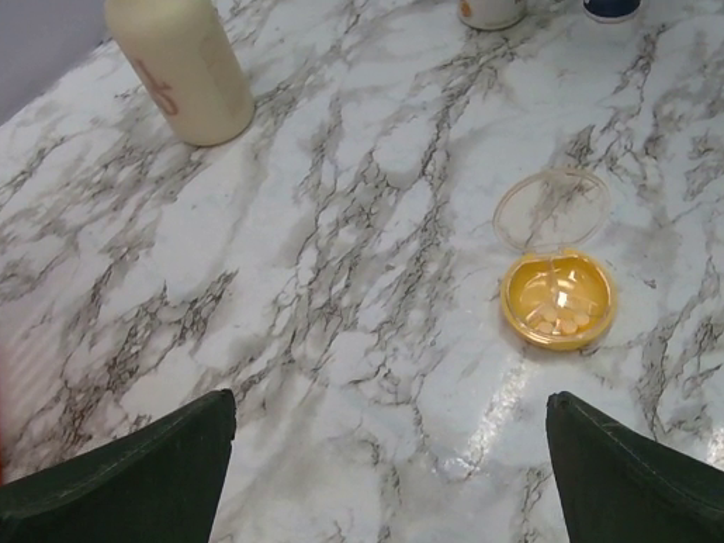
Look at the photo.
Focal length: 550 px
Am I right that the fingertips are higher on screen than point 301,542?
Yes.
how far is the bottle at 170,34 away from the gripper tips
37.7 cm.
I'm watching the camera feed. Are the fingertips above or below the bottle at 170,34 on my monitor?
Below.
